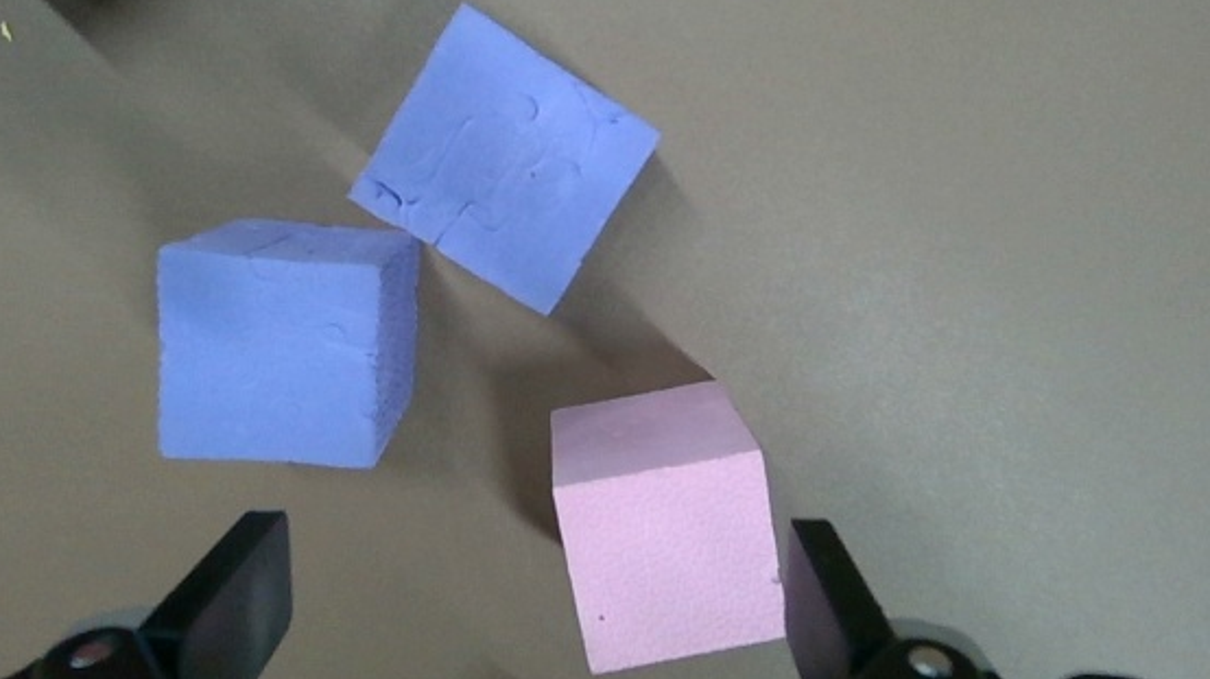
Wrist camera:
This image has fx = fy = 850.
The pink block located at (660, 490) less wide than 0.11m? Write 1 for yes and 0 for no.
1
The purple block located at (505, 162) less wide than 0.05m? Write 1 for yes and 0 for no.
0
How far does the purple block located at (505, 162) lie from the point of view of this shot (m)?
0.222m
